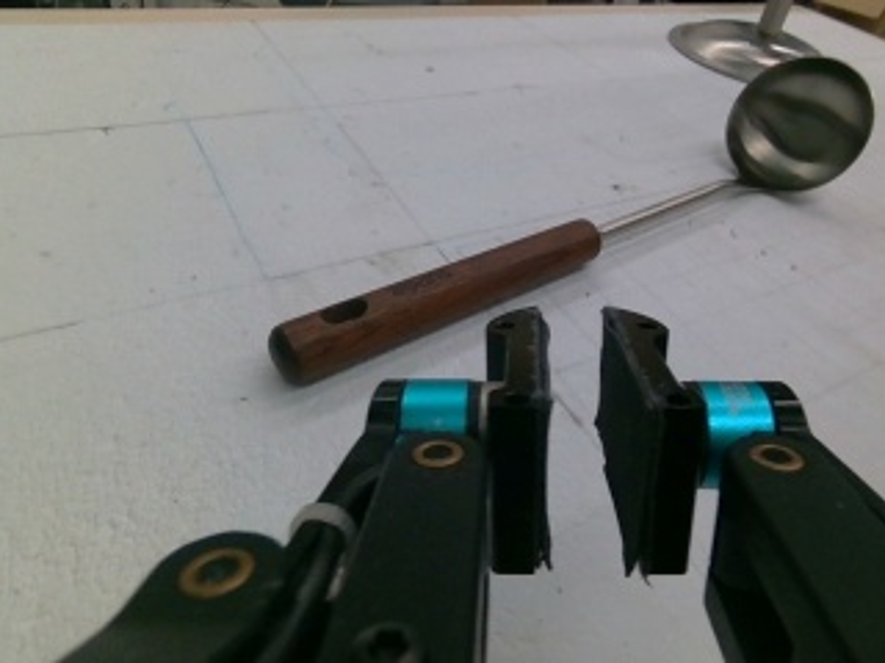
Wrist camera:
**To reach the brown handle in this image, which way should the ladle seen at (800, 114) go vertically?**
down

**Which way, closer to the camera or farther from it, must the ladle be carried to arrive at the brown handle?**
closer

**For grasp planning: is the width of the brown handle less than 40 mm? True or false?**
true

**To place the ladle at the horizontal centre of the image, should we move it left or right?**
left

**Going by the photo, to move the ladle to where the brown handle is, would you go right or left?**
left

